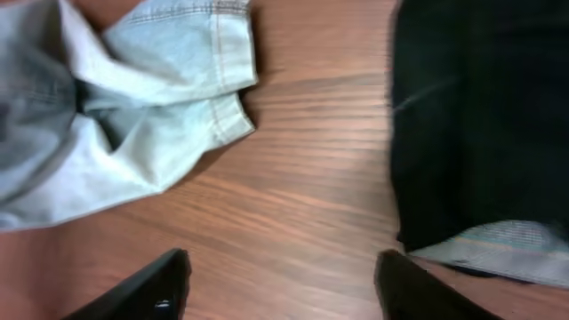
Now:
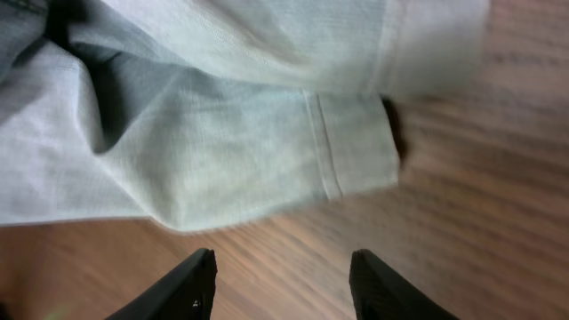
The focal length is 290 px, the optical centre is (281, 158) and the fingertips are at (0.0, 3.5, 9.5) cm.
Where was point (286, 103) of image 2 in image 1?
[201, 108]
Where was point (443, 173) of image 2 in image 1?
[276, 126]
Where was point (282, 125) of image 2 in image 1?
[199, 118]
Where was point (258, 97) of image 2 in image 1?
[189, 110]
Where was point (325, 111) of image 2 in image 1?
[214, 105]
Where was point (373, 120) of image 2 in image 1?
[231, 101]
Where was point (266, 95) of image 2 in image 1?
[192, 108]
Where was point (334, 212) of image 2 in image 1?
[228, 164]
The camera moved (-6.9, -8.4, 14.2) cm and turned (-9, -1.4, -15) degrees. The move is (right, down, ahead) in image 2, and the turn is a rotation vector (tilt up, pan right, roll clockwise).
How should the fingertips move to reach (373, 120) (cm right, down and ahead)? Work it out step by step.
Same point in image 1: (231, 101)
Lens distortion: small
Corrected for the turn = (231, 101) rotated by (9, 1.4, 15) degrees = (259, 42)
Shift in x = 259 − 373 = -114 px
Pixels from centre = 259 − 281 = -22 px
Depth = (focal length × move right − pixels from centre × move ahead) ÷ shift = (290 × (-6.9) − (-22) × 14.2) ÷ (-114) = (-2001 − (-312.4)) ÷ (-114) = -1688.6 ÷ (-114) = 14.8 cm
Right of the camera = (x − centre x) × depth ÷ focal length = (373 − 281) × 14.8 ÷ 290 = 4.7 cm
Down from the camera = (y − centre y) × depth ÷ focal length = (120 − 158) × 14.8 ÷ 290 = -1.9 cm
From the fingertips = (right, down, depth) − fingertips = (4.7, -1.9, 14.8) − (0.0, 3.5, 9.5) = (4.7, -5.4, 5.3) cm
Is that point where the fingertips would close? no
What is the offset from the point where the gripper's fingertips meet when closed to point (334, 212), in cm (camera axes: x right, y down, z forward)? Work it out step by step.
Same point in image 1: (228, 164)
Lens distortion: small
Corrected for the turn = (228, 164) rotated by (9, 1.4, 15) degrees = (241, 106)
Shift in y = 106 − 212 = -106 px
Pixels from centre = 106 − 158 = -52 px
Depth = (focal length × move down − pixels from centre × move ahead) ÷ shift = (290 × (-8.4) − (-52) × 14.2) ÷ (-106) = (-2436 − (-738.4)) ÷ (-106) = -1697.6 ÷ (-106) = 16.0 cm
Right of the camera = (x − centre x) × depth ÷ focal length = (334 − 281) × 16.0 ÷ 290 = 2.9 cm
Down from the camera = (y − centre y) × depth ÷ focal length = (212 − 158) × 16.0 ÷ 290 = 3.0 cm
From the fingertips = (right, down, depth) − fingertips = (2.9, 3.0, 16.0) − (0.0, 3.5, 9.5) = (2.9, -0.5, 6.5) cm
Is that point where the fingertips would close? no
